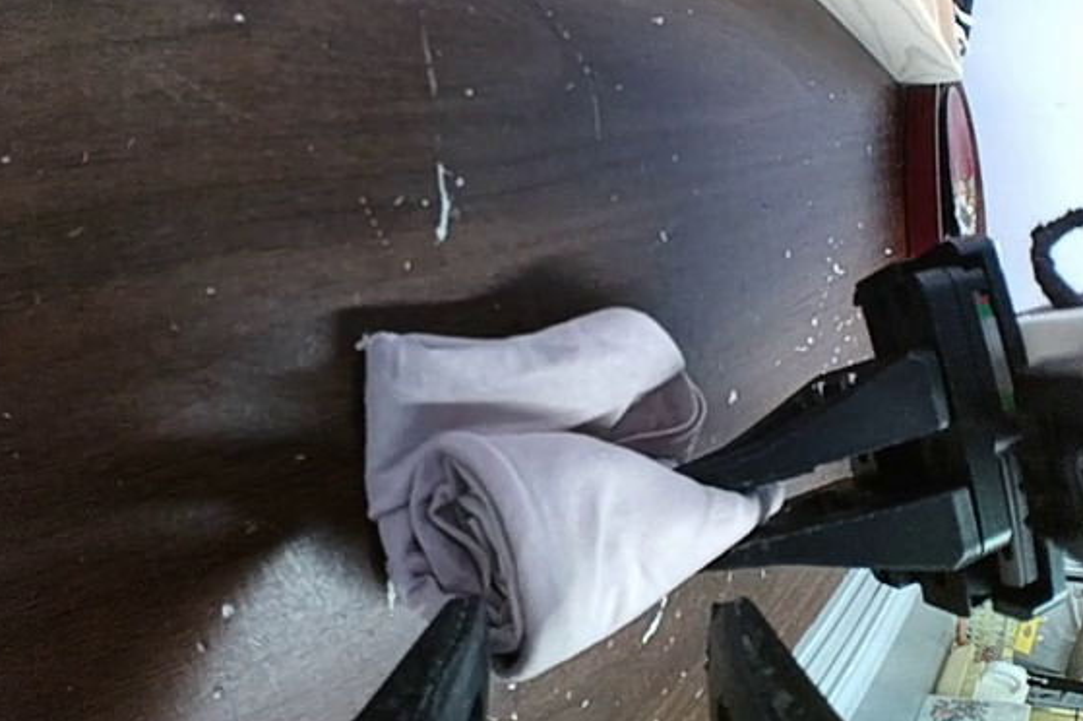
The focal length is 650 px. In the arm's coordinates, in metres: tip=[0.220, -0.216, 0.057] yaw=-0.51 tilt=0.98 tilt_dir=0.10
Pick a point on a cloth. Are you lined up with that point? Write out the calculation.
Cloth: pixel (526, 491)
Where the gripper would land, going straight down: (589, 620)
Error right in the image ≈ -0.005 m
Error up in the image ≈ 0.021 m
Image right, in the arm's axes = (cos(yaw), sin(yaw)) = (cos(-0.51), sin(-0.51)) = (0.873, -0.488)
Image up, in the arm's axes = (-sin(yaw), cos(yaw)) = (0.488, 0.873)
Move = error right × image right + error up × image up = -0.005 × (0.873, -0.488) + 0.021 × (0.488, 0.873) = (0.006, 0.021) m
New position = tip + move = (0.220, -0.216) + (0.006, 0.021) = (0.226, -0.195) m
Distance to move = √(0.006² + 0.021²) = 0.022 m
Lined up (within 0.02 m)? 0.022 ≥ 0.02, so no
